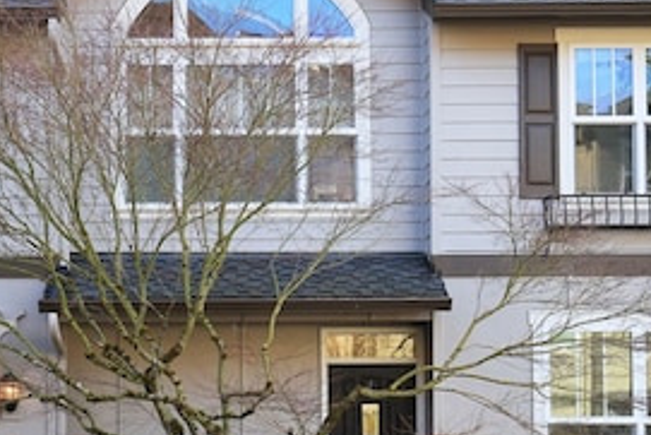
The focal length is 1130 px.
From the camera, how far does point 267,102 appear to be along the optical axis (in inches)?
324

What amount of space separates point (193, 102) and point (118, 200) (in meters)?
1.78

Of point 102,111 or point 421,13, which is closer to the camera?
point 102,111

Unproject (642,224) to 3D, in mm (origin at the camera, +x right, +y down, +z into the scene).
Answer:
(2755, 79, 10109)

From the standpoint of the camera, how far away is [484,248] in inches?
398

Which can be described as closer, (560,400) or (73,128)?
(73,128)

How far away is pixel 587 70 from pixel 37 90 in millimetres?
4999

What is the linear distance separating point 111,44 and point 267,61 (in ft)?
3.96

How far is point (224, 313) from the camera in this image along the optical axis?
32.0ft

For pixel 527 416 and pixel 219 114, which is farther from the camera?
pixel 527 416

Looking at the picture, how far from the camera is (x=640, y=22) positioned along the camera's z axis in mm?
10480

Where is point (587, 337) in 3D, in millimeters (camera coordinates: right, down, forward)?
(2204, 1024, 9649)

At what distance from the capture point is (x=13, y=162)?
8112 mm

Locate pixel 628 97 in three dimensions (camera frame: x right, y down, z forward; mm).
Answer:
(2684, -1050, 10438)

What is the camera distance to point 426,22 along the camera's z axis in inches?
417

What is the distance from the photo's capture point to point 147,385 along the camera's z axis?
25.7 ft

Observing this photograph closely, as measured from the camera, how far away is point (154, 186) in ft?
30.8

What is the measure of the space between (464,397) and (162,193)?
3.25 meters

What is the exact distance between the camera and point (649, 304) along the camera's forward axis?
9.59m

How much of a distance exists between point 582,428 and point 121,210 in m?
4.44

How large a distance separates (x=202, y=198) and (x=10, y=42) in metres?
1.88
